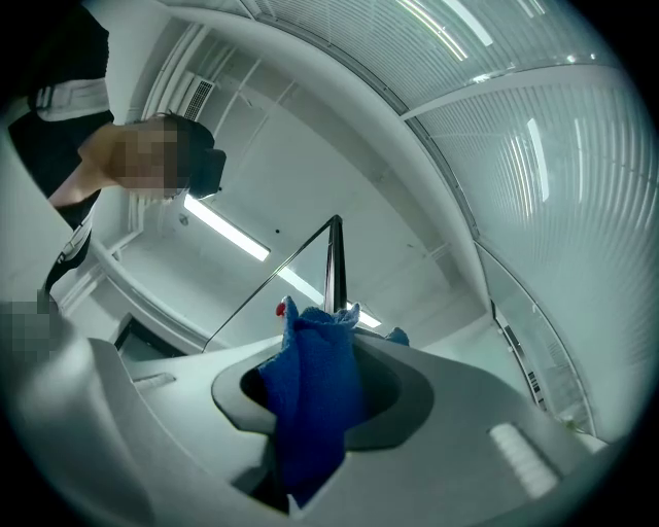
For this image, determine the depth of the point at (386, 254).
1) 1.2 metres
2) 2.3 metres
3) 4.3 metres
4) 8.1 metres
2
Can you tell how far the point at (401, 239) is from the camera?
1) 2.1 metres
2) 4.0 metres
1
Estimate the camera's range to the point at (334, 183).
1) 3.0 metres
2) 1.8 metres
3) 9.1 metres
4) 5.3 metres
2
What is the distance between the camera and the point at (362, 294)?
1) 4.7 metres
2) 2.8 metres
2
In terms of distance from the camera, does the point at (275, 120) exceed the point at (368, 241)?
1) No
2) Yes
1
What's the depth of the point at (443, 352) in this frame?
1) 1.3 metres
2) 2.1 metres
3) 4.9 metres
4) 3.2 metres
2
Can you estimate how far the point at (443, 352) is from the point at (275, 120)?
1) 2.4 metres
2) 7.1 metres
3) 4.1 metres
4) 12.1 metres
3
